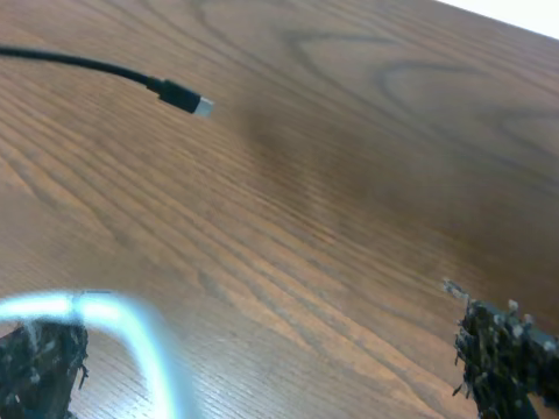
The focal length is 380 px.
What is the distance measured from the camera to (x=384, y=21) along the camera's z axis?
0.37 m

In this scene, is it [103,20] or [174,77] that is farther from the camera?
[103,20]

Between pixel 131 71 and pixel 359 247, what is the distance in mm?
275

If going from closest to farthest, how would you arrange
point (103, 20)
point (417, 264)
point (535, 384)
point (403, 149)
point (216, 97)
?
point (535, 384) → point (417, 264) → point (403, 149) → point (216, 97) → point (103, 20)

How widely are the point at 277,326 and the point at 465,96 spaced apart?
0.26 metres

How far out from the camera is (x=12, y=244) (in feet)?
1.03

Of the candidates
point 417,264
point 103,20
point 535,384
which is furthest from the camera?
point 103,20

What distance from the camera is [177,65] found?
365mm

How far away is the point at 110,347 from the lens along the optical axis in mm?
287

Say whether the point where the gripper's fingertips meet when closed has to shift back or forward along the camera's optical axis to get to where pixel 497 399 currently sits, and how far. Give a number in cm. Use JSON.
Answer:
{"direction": "back", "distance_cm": 1.8}

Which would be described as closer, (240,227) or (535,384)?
(535,384)

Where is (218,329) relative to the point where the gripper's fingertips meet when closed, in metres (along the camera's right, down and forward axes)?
(-0.043, 0.058, 0.194)

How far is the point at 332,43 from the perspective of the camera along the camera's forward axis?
36.7cm

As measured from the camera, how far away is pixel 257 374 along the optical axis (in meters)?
0.28

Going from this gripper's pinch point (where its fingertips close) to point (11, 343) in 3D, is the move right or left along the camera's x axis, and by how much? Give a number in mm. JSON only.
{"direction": "left", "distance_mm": 49}

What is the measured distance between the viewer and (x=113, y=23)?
0.38m

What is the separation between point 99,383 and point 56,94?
271 millimetres

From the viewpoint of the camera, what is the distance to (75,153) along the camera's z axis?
1.113 ft

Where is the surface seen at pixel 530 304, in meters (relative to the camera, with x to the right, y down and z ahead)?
(0.187, 0.071, 0.289)

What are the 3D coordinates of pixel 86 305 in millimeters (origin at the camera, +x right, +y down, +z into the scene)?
(-156, 78, 297)

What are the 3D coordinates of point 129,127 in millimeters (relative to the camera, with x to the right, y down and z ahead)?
(-140, -77, 346)

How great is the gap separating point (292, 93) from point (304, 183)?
0.09m

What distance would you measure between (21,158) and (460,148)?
396 millimetres

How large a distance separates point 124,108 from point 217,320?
0.22 m

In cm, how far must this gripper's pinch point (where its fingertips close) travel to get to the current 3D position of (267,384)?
20.4

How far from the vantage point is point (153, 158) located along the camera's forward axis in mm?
335

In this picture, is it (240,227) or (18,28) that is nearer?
(240,227)
